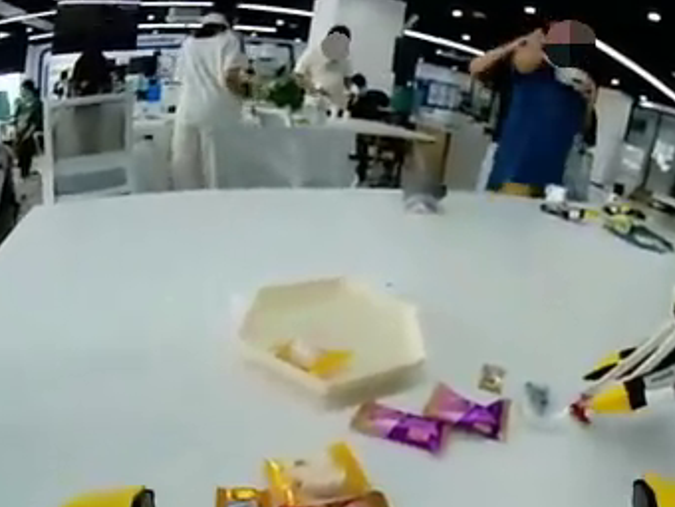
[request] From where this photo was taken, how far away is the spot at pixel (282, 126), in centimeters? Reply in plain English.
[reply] The spot at pixel (282, 126) is at a depth of 207.5 centimeters.
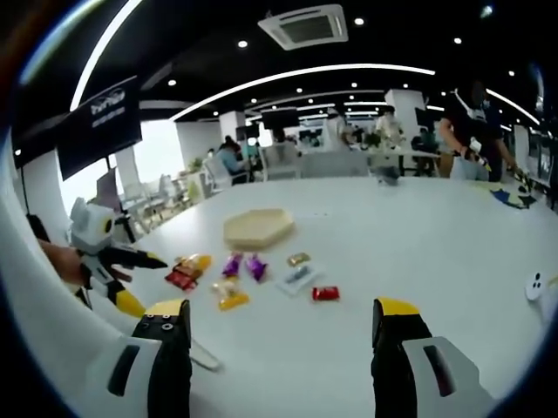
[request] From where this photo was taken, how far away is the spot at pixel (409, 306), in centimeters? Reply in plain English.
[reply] The spot at pixel (409, 306) is at a depth of 7.6 centimeters.
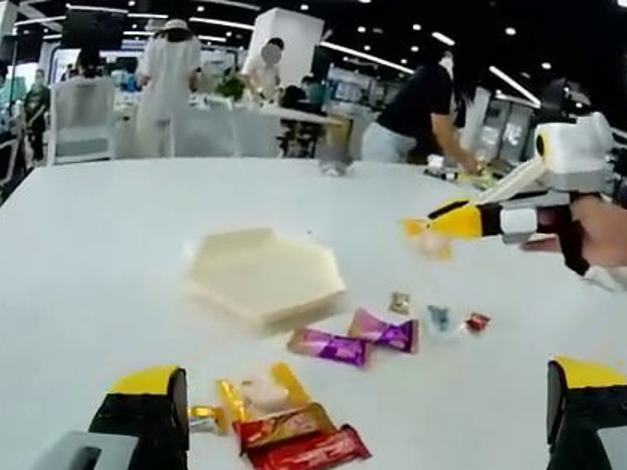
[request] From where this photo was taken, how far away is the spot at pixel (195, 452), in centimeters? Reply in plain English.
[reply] The spot at pixel (195, 452) is at a depth of 19.9 centimeters.
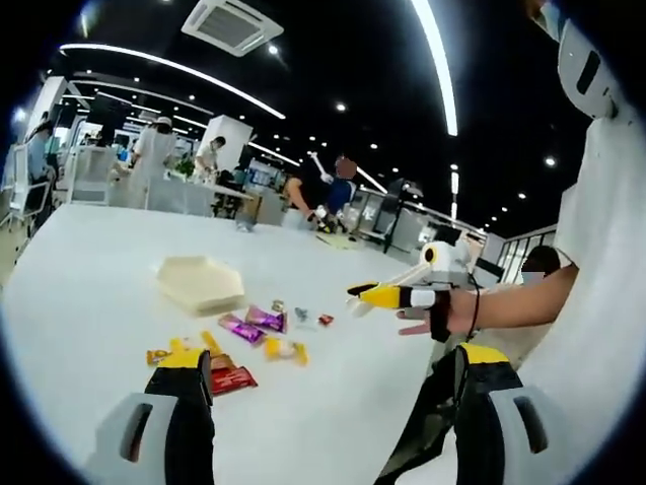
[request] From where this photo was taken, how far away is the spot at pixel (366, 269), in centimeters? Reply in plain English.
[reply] The spot at pixel (366, 269) is at a depth of 114.6 centimeters.
